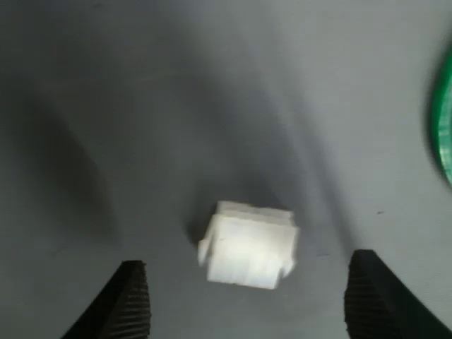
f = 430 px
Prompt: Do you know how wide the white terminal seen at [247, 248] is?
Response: Something like 29 mm.

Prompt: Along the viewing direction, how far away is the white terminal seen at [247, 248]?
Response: About 132 mm.

